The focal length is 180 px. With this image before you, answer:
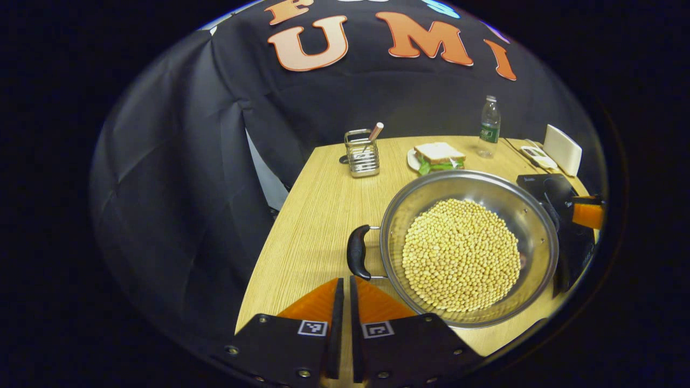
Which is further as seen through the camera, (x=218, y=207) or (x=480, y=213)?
(x=218, y=207)

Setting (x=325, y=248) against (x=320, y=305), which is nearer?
(x=320, y=305)

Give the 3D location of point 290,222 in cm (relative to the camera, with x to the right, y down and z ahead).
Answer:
(-10.6, 5.9, 32.1)

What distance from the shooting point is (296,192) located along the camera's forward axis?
1.343ft

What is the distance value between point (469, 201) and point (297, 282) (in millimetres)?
309

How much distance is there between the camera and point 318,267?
0.228m

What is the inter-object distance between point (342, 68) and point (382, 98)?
0.199 metres

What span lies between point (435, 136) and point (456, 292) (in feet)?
1.969

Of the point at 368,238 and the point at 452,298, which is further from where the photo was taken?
the point at 368,238

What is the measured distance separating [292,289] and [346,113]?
0.648 meters

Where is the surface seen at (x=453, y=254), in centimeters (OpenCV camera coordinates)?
(14.3, 8.8, 18.3)

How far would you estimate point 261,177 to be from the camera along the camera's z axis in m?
0.700

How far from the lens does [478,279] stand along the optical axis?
5.44 inches

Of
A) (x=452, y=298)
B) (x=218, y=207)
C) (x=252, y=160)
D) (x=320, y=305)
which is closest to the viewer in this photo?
(x=320, y=305)

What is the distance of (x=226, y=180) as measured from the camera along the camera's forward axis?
49.6 cm

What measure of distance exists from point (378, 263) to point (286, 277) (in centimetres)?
13.6

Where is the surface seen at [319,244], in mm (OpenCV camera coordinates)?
(-41, 88, 267)

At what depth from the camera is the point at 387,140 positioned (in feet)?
1.906

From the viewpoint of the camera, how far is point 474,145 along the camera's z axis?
44.1cm

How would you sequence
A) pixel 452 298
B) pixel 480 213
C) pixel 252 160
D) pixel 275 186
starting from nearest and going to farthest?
pixel 452 298
pixel 480 213
pixel 252 160
pixel 275 186

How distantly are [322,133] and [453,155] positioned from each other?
52.6 centimetres

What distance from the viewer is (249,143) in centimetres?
59.9

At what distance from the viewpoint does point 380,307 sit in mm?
83
